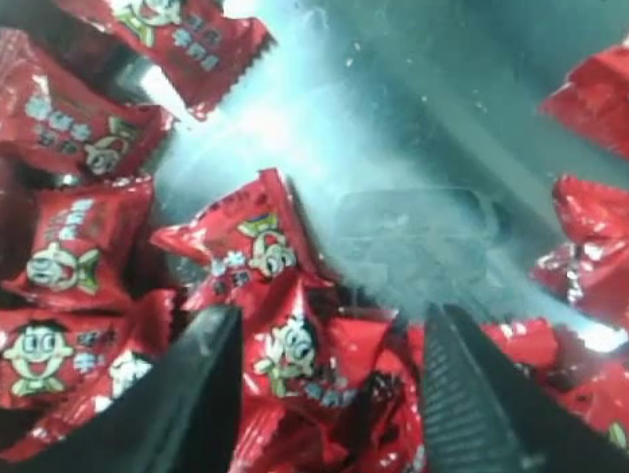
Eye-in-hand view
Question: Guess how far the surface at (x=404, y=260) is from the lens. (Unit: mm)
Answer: Relative to the camera, the surface at (x=404, y=260) sits at a depth of 154 mm.

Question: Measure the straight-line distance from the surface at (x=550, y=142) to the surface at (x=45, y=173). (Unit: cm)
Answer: The real-world distance between the surface at (x=550, y=142) and the surface at (x=45, y=173) is approximately 12 cm.

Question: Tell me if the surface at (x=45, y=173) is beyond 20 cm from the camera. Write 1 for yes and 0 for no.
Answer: 0

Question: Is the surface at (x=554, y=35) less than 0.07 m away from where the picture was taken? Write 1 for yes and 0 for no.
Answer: 0

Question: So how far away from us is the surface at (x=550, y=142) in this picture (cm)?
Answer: The z-distance from the camera to the surface at (x=550, y=142) is 15 cm.

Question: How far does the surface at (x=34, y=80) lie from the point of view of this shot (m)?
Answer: Measured from the camera, the surface at (x=34, y=80) is 0.14 m away.

